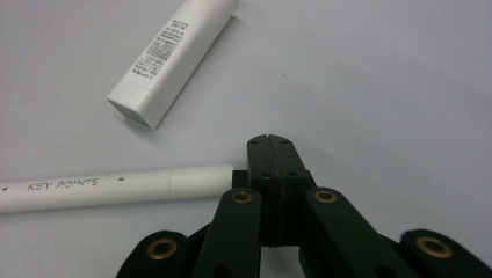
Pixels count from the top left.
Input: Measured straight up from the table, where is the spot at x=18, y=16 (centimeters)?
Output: 0.0
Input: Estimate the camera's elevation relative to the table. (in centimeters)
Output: 11.0
